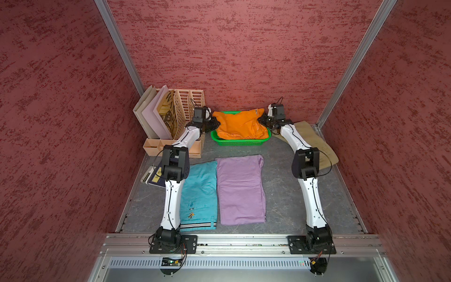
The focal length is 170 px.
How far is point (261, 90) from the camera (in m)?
1.050
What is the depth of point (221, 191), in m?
0.894
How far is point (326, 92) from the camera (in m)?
1.069
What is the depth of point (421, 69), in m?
0.602
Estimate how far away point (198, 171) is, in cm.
95.8
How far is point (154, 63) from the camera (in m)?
0.923
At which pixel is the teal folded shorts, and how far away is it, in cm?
(198, 209), 82.3 cm
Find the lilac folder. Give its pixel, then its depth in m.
(160, 131), 0.975 m
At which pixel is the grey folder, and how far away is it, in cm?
(138, 111), 86.5 cm
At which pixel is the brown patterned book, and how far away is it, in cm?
(166, 110), 99.8 cm
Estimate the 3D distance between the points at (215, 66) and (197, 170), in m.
0.588
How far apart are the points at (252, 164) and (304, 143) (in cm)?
35.7
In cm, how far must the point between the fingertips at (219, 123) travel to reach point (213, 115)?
8.4
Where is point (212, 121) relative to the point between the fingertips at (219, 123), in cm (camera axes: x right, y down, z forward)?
-3.0, -0.7, -10.1
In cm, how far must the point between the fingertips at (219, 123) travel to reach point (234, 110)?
18.2
